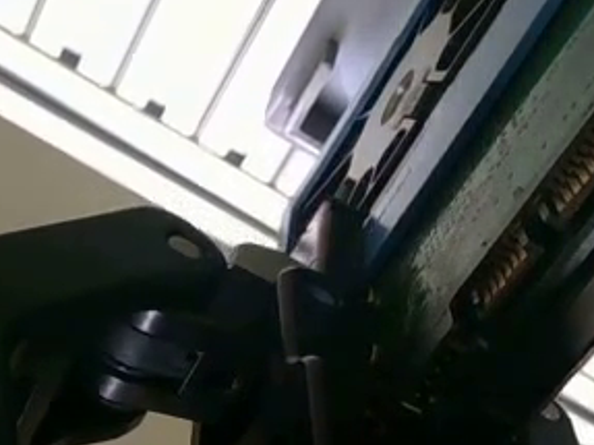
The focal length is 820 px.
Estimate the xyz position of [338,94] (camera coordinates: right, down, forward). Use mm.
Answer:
(18, -52, 348)

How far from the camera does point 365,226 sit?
153mm

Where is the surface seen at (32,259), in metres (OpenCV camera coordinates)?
(-0.031, 0.005, 0.098)

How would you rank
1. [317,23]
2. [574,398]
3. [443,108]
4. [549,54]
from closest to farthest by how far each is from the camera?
[549,54]
[443,108]
[317,23]
[574,398]

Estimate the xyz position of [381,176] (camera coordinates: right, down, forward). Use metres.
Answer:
(0.017, -0.009, 0.162)

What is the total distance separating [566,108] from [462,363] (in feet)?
0.123

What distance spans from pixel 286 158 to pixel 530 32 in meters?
0.254

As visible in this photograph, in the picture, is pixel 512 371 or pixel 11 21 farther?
pixel 11 21

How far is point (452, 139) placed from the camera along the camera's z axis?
13.2cm

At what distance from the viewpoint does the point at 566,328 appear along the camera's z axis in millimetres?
109

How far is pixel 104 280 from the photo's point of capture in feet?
0.328

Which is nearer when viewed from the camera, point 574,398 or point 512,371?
point 512,371

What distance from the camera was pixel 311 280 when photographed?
12.5cm

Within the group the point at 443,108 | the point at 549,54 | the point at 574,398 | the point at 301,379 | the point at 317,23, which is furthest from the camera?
the point at 574,398

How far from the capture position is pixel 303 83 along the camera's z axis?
355 millimetres

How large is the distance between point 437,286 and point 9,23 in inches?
11.82

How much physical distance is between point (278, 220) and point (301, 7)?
0.096m

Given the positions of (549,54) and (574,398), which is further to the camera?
(574,398)

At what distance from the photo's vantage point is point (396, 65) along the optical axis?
0.198 metres

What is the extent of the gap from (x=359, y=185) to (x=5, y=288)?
93 millimetres

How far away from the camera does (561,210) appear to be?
107mm

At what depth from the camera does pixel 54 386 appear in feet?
0.327

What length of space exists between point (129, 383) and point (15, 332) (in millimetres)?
23
